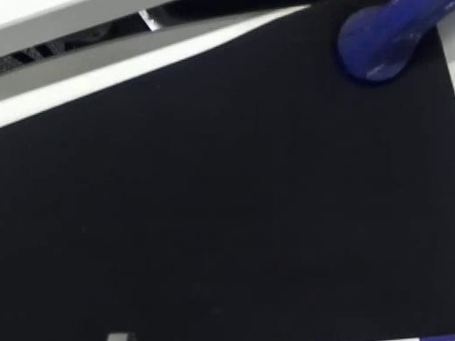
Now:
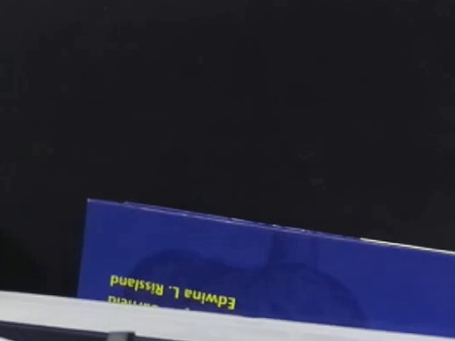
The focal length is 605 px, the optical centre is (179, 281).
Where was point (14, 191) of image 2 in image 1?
out of view
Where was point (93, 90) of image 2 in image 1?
out of view
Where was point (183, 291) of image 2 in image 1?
out of view
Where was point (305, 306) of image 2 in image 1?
out of view
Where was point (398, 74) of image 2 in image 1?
[258, 203]
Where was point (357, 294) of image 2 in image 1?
out of view
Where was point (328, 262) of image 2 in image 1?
out of view
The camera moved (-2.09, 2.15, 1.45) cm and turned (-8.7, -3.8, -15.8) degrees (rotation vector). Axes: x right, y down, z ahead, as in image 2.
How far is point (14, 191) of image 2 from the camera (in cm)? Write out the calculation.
Same point in image 1: out of view, so can't triangulate
Depth ≈ 29.6 cm
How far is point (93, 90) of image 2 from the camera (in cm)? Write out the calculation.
Same point in image 1: out of view, so can't triangulate
Depth ≈ 27.6 cm
